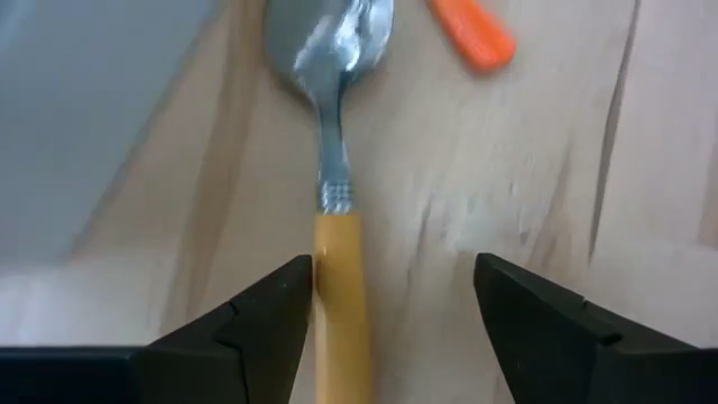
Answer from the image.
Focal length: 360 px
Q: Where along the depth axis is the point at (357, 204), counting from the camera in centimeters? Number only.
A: 12.0
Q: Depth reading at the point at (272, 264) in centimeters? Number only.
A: 11.9
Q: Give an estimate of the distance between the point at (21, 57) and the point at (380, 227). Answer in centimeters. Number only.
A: 13.4
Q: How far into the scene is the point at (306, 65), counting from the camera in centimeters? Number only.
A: 11.5
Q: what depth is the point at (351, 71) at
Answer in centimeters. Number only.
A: 11.5
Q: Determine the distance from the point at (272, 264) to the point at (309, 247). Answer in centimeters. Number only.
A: 1.3
